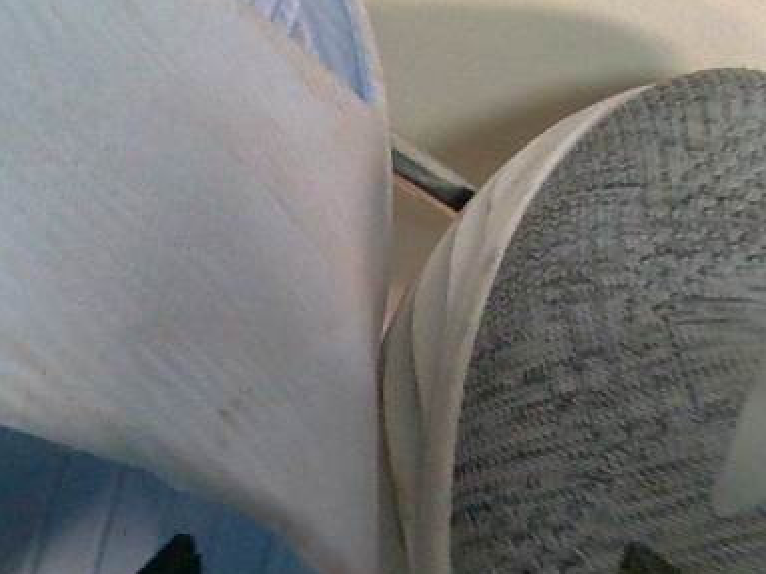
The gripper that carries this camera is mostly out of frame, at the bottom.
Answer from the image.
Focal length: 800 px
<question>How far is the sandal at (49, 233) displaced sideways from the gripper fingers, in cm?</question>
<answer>Roughly 3.6 cm left.</answer>
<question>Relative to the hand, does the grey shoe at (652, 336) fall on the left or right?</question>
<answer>Right.</answer>
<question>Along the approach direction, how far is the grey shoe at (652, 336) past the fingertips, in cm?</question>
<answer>Approx. 3.4 cm.</answer>
